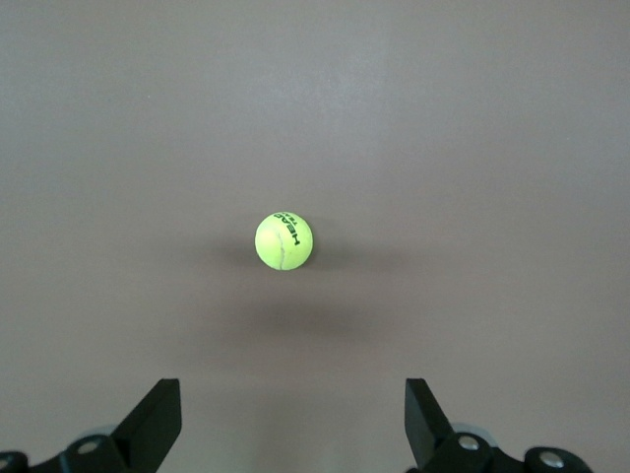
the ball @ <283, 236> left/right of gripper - left
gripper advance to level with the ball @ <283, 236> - 26 centimeters
